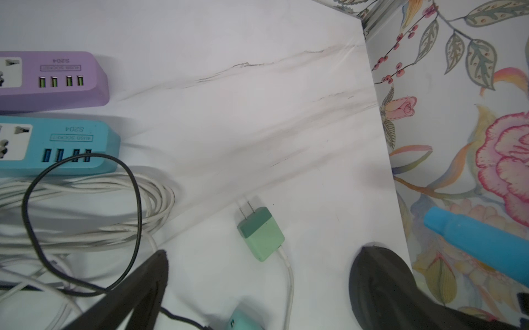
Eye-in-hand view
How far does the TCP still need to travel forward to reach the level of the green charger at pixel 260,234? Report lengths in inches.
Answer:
3.7 inches
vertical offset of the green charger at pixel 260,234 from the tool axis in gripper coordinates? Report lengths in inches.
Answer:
down: 3.3 inches
